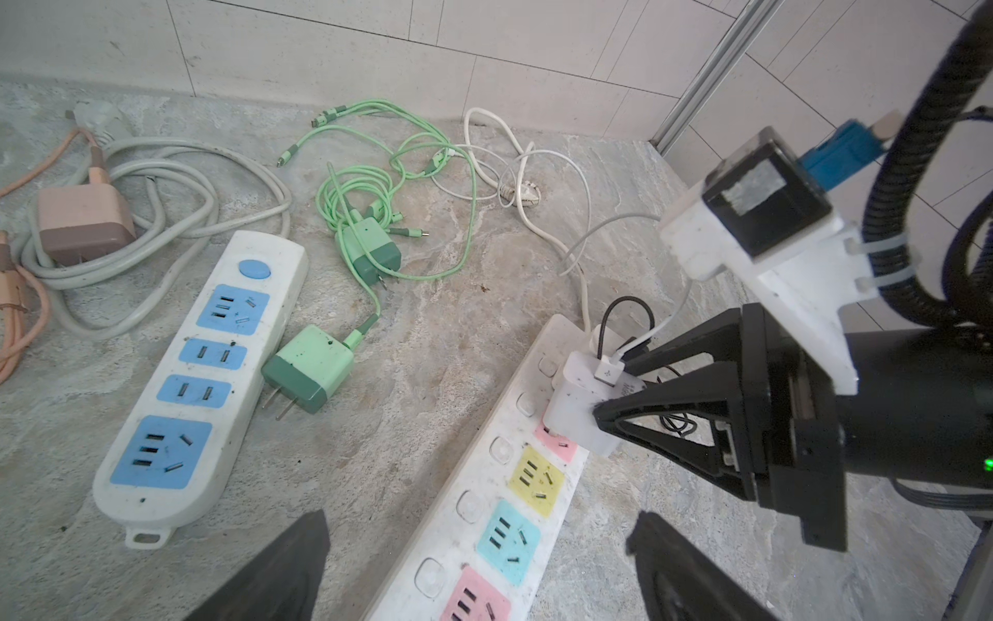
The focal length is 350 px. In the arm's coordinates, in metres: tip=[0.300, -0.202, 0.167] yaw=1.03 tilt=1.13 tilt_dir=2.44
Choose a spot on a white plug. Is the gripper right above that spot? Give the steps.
White plug: at (574, 403)
Spot straight below the gripper: (410, 560)
Offset right in the picture ≈ 0.095 m
Offset up in the picture ≈ 0.084 m
Picture right, in the arm's axes = (cos(yaw), sin(yaw)) = (cos(1.03), sin(1.03)) = (0.515, 0.857)
Picture up, in the arm's axes = (-sin(yaw), cos(yaw)) = (-0.857, 0.515)
Move = offset right × picture right + offset up × picture up = 0.095 × (0.515, 0.857) + 0.084 × (-0.857, 0.515) = (-0.023, 0.125) m
Goal = tip + move = (0.300, -0.202) + (-0.023, 0.125) = (0.277, -0.077) m
Length of the move = √((-0.023)² + 0.125²) = 0.127 m
Lined up (within 0.02 m)? 0.127 ≥ 0.02, so no
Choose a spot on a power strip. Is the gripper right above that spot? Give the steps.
Power strip: at (515, 483)
Spot straight below the gripper: (410, 560)
Offset right in the picture ≈ 0.064 m
Offset up in the picture ≈ 0.042 m
Picture right, in the arm's axes = (cos(yaw), sin(yaw)) = (cos(1.03), sin(1.03)) = (0.515, 0.857)
Picture up, in the arm's axes = (-sin(yaw), cos(yaw)) = (-0.857, 0.515)
Move = offset right × picture right + offset up × picture up = 0.064 × (0.515, 0.857) + 0.042 × (-0.857, 0.515) = (-0.003, 0.076) m
Goal = tip + move = (0.300, -0.202) + (-0.003, 0.076) = (0.297, -0.126) m
Length of the move = √((-0.003)² + 0.076²) = 0.076 m
Lined up (within 0.02 m)? 0.076 ≥ 0.02, so no
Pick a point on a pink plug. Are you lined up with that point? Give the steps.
Pink plug: at (84, 226)
Spot straight below the gripper: (410, 560)
Offset right in the picture ≈ -0.235 m
Offset up in the picture ≈ 0.168 m
Picture right, in the arm's axes = (cos(yaw), sin(yaw)) = (cos(1.03), sin(1.03)) = (0.515, 0.857)
Picture up, in the arm's axes = (-sin(yaw), cos(yaw)) = (-0.857, 0.515)
Move = offset right × picture right + offset up × picture up = -0.235 × (0.515, 0.857) + 0.168 × (-0.857, 0.515) = (-0.265, -0.115) m
Goal = tip + move = (0.300, -0.202) + (-0.265, -0.115) = (0.035, -0.317) m
Length of the move = √((-0.265)² + (-0.115)²) = 0.289 m
Lined up (within 0.02 m)? 0.289 ≥ 0.02, so no
